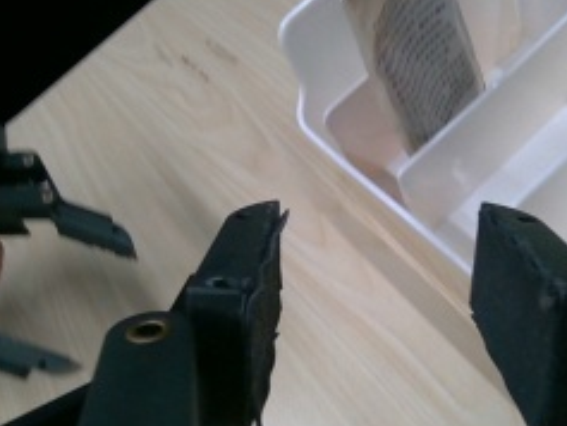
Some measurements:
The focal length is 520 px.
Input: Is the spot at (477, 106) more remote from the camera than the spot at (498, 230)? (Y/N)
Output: Y.
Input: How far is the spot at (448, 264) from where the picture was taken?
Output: 0.253 m.
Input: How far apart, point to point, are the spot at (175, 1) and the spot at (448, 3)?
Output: 0.368 m.
